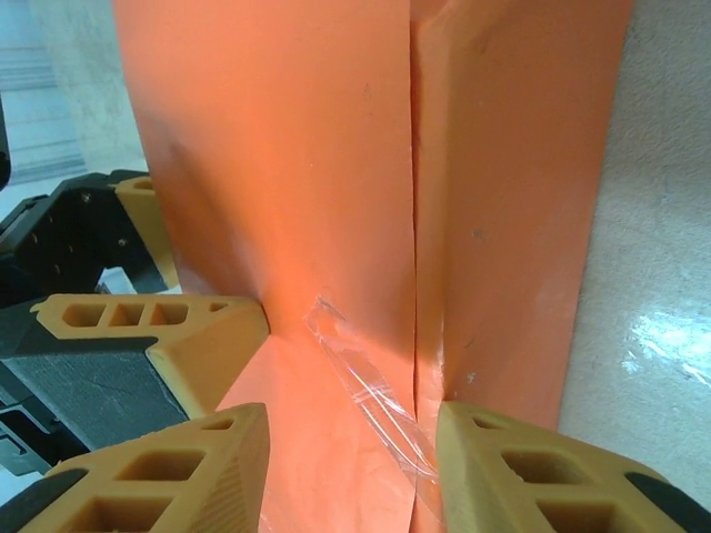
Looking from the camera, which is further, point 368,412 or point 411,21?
point 368,412

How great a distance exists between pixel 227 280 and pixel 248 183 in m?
0.047

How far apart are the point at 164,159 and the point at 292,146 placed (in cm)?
8.2

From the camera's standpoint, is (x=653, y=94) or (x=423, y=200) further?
(x=653, y=94)

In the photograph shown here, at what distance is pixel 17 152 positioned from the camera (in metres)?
0.579

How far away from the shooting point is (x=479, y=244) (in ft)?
0.286

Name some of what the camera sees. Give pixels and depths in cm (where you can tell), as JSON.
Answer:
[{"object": "clear tape strip", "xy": [367, 383]}, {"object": "paper", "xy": [288, 167], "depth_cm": 10.5}]

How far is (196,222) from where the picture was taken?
0.519 feet

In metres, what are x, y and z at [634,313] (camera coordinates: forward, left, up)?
(0.124, -0.081, -0.014)

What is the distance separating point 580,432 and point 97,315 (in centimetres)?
16.4

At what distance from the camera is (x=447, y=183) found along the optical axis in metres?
0.076

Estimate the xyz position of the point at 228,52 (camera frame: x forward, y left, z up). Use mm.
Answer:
(108, 31, 52)

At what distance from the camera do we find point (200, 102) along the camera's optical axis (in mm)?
126

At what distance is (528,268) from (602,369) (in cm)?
5.9

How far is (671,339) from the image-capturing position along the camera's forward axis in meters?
0.119

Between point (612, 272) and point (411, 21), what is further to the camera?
point (612, 272)

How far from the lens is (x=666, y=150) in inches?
4.15

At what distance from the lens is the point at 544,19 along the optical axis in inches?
3.14
